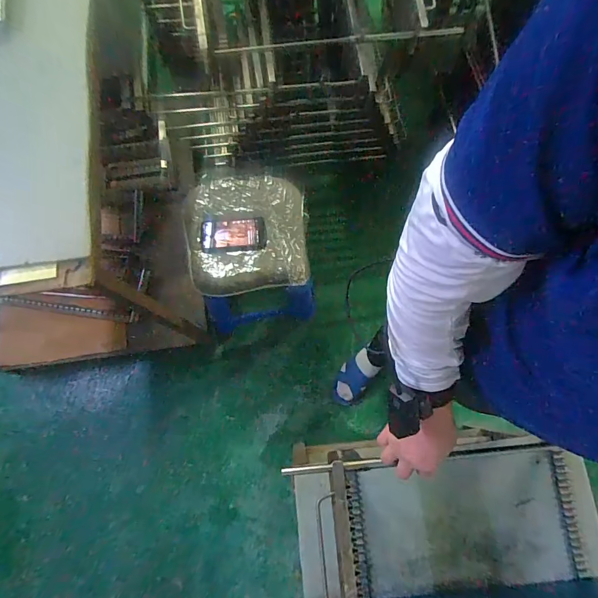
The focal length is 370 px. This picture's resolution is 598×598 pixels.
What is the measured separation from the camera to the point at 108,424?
4.048ft

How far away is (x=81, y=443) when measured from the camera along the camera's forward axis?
3.986 ft

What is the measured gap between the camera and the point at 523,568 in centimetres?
69.7

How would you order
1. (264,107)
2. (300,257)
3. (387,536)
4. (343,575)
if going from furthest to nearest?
(264,107)
(300,257)
(387,536)
(343,575)

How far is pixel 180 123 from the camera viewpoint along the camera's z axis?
107.0cm

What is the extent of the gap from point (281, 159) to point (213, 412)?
87.0 centimetres

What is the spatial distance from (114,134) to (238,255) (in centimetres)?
81.5

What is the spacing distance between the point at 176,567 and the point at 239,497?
26.0cm

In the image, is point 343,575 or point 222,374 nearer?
point 343,575

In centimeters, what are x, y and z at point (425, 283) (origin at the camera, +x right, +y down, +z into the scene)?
(10.8, -1.3, 31.6)

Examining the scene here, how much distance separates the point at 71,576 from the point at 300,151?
1.462 metres

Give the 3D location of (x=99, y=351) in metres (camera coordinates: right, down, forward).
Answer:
(-0.645, 0.171, 1.194)

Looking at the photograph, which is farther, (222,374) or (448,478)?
(222,374)

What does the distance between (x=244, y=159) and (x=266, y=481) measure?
41.32 inches

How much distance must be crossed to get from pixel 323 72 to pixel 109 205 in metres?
0.875

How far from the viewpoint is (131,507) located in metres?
1.156

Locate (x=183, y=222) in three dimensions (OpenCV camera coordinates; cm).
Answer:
(-29.4, -19.5, 94.3)

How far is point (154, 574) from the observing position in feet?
3.600

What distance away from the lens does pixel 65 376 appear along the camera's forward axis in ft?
4.093

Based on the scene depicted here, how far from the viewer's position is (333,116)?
107.3cm

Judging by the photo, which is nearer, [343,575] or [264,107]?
[343,575]

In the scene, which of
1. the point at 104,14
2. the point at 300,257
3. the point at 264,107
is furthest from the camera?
the point at 104,14

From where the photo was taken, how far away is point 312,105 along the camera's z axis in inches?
40.62
